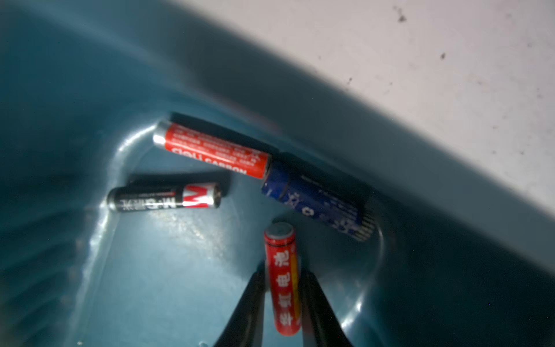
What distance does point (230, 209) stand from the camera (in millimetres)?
83

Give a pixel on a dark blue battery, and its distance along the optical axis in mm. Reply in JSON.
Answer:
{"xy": [318, 201], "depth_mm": 76}

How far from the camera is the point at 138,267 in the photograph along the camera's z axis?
88mm

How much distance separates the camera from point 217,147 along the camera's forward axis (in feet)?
0.23

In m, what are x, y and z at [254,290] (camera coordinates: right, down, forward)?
(-0.010, 0.045, 0.080)

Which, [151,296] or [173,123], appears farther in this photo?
[151,296]

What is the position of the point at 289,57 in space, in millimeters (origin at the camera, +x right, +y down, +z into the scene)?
(4, -40, 73)

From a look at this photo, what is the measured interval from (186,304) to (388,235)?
10.1cm

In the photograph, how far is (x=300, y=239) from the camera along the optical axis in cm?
8.8

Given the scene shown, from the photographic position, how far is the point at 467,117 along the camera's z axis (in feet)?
0.27

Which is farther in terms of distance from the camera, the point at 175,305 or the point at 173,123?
the point at 175,305

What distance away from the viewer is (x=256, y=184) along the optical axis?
81 mm

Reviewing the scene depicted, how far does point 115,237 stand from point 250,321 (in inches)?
2.64

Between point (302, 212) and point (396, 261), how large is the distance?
0.171 ft

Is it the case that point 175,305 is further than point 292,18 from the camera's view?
Yes

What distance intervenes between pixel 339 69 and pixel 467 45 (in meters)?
0.05

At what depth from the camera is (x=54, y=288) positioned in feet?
0.28

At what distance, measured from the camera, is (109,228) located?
0.08 meters

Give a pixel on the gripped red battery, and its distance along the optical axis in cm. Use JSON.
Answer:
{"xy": [282, 282], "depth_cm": 8.2}
